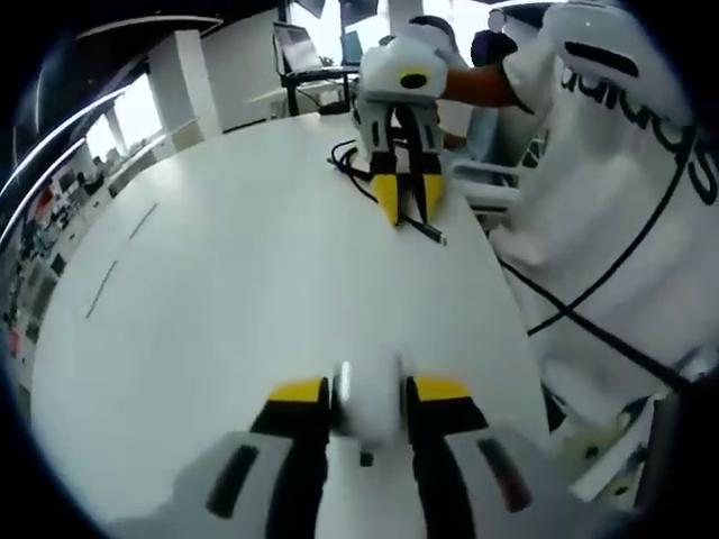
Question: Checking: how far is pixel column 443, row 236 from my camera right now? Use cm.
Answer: About 21.4 centimeters

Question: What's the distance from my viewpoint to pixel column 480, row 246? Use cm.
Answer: About 20.4 centimeters

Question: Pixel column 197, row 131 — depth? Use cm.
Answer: About 273.5 centimeters

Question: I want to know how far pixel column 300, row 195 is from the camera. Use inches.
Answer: About 11.1 inches

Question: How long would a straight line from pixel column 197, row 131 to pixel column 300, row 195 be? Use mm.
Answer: About 4286 millimeters

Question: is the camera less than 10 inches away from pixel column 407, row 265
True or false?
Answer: True

